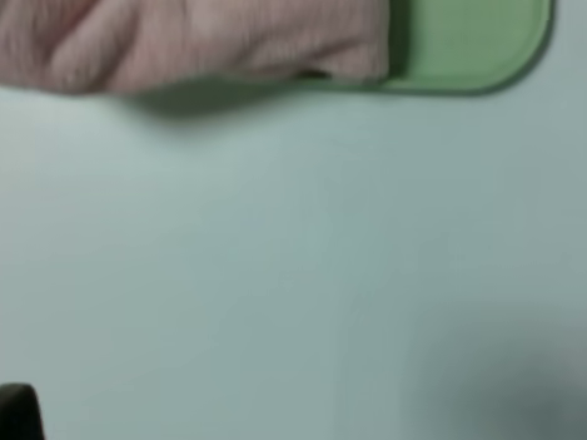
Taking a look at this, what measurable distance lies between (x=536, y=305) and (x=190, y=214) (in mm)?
172

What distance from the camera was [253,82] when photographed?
1.199 ft

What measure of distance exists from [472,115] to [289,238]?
10.4 centimetres

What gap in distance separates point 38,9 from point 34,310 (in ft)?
0.55

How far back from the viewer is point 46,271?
391mm

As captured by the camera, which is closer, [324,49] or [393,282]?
[324,49]

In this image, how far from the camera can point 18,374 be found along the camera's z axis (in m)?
0.40

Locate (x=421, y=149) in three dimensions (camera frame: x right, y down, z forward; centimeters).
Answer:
(6.0, -3.3, 35.6)

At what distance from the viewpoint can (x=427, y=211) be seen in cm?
35.8

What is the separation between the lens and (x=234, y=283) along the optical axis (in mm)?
376

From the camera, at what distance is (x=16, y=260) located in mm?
393

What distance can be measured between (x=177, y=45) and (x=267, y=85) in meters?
0.07

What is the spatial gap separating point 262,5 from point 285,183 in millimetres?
97

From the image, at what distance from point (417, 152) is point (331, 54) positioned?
0.227 ft

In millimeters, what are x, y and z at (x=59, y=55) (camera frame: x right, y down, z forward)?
(-87, -61, 292)

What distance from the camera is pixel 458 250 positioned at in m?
0.36

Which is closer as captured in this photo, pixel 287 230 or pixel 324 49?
pixel 324 49

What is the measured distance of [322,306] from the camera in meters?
0.37

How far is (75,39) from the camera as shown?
0.29 meters

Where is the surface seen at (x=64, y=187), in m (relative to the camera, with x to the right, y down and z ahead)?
(-0.114, -0.016, 0.386)

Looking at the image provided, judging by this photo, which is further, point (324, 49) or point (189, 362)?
point (189, 362)
